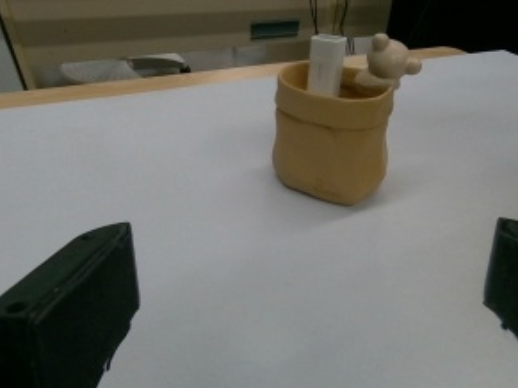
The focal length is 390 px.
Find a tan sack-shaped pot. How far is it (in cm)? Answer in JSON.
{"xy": [330, 146], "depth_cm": 24.7}
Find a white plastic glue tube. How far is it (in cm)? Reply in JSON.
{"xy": [326, 45], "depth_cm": 24.1}
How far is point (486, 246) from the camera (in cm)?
24.9
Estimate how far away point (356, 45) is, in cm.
163.1
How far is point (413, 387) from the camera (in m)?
0.173
